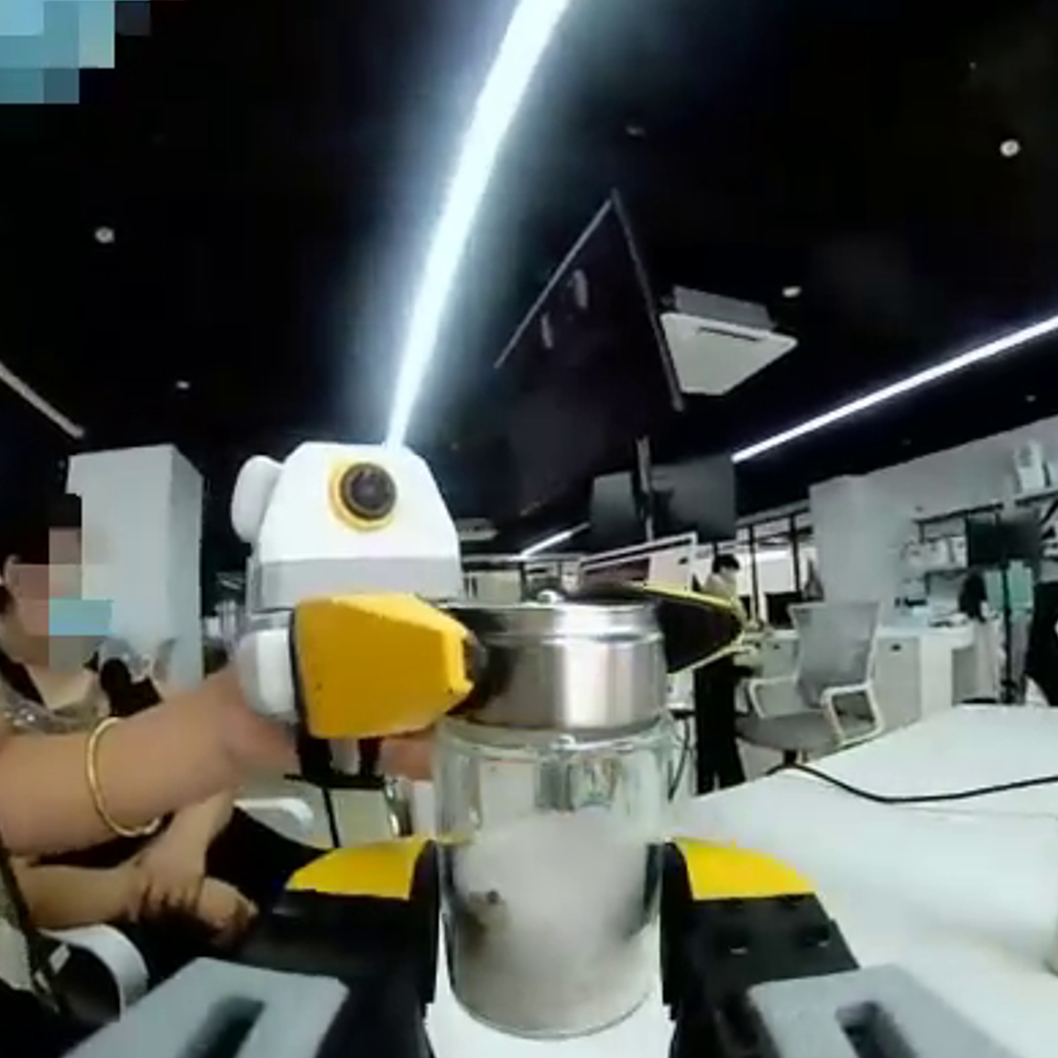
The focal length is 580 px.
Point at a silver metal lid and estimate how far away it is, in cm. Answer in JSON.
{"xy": [571, 666], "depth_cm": 9.0}
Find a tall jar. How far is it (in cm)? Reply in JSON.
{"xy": [552, 764], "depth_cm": 8.8}
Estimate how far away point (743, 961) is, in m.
0.066
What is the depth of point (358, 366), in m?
3.581
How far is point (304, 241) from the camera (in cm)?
227.2
